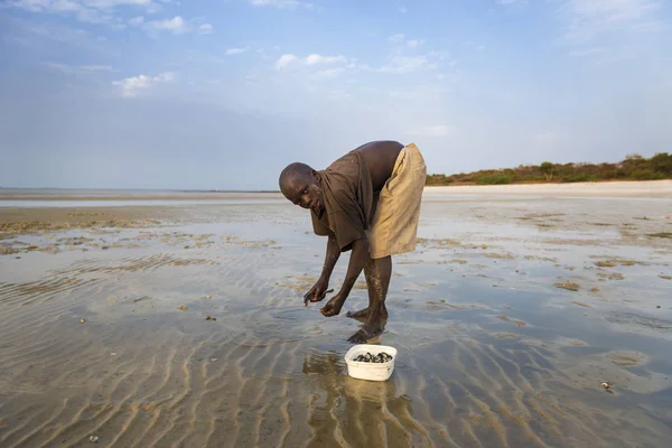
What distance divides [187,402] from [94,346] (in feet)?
4.29

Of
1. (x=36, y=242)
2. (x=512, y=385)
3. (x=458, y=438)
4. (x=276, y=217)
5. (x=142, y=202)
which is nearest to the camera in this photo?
(x=458, y=438)

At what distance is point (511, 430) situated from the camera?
2463 mm

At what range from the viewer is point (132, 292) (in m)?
5.26

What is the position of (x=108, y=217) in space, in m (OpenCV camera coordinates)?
(-7.60, -0.21, 15.71)

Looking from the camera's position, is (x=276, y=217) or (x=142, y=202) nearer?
(x=276, y=217)

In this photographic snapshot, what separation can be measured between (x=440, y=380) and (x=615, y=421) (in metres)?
0.98

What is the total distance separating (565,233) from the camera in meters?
10.9

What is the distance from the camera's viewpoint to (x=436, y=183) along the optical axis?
62438 mm

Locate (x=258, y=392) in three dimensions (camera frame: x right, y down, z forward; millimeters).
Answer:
(-477, 1033, 2889)

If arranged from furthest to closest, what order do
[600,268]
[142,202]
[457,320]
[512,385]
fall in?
[142,202]
[600,268]
[457,320]
[512,385]

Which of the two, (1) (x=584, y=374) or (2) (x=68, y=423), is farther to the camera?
(1) (x=584, y=374)

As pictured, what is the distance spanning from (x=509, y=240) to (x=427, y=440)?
26.8 feet

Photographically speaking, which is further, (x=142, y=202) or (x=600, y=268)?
(x=142, y=202)

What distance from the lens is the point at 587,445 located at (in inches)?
91.4

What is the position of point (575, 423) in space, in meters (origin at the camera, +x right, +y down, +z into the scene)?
(1.28, 1.07, 2.52)

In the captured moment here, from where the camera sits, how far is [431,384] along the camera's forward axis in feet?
9.89

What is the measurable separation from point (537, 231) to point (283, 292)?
8.20 meters

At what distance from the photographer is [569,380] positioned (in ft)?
10.0

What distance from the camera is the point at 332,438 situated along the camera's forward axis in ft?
7.79

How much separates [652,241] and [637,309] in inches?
229

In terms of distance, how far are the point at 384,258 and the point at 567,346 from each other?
61.7 inches

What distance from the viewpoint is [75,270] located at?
21.0 feet
